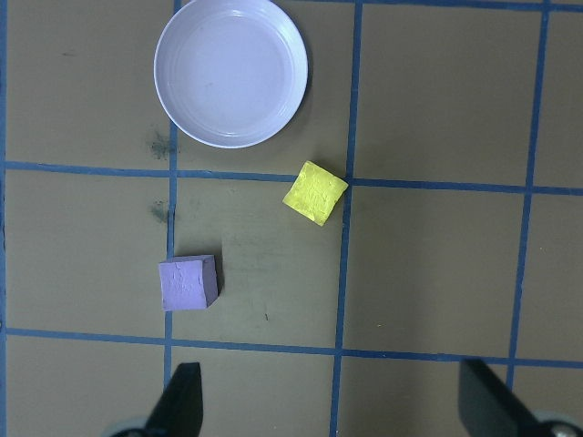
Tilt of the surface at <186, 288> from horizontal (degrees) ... 2 degrees
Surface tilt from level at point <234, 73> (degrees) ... 1 degree
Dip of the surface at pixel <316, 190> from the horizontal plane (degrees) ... 1 degree
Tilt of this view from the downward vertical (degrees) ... 5 degrees
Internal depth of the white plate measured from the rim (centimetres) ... 2.1 cm
